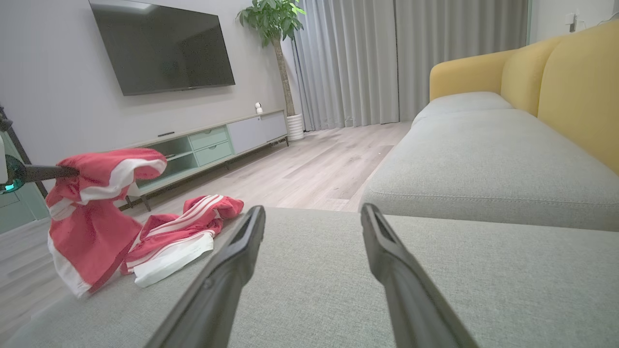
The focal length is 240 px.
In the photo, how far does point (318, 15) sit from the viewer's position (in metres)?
3.496

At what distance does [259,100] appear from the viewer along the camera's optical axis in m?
3.334

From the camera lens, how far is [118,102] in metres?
1.917

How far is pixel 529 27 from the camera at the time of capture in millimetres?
2409

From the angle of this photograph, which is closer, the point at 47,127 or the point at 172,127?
the point at 47,127

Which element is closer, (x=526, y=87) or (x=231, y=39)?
(x=526, y=87)

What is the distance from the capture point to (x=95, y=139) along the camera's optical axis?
1.814 meters

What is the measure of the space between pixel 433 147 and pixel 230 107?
8.881 feet

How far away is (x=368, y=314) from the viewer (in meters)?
0.237

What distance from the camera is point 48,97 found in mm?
1550

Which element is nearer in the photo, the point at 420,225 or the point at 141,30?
the point at 420,225

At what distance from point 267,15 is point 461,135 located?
3.131 meters

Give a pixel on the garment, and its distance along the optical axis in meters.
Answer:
(92, 227), 0.385 meters

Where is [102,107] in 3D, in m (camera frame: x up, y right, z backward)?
(0.679, -1.640, -1.827)

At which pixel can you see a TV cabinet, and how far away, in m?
(208, 144), 2.256 m

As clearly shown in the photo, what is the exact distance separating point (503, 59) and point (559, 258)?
8.573 feet

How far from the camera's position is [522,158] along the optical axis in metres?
0.570

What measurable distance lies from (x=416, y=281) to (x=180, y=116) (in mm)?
2791

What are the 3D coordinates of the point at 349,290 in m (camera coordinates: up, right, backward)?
(-0.111, 0.045, -0.270)
